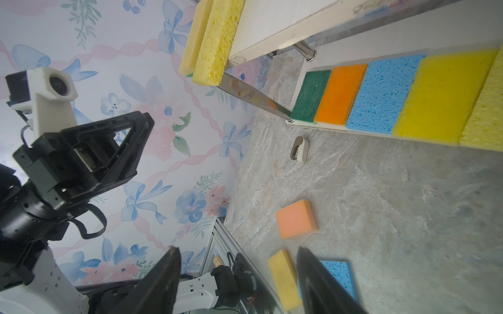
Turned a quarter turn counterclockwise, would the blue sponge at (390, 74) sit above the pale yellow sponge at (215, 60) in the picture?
Yes
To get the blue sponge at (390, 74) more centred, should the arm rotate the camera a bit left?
No
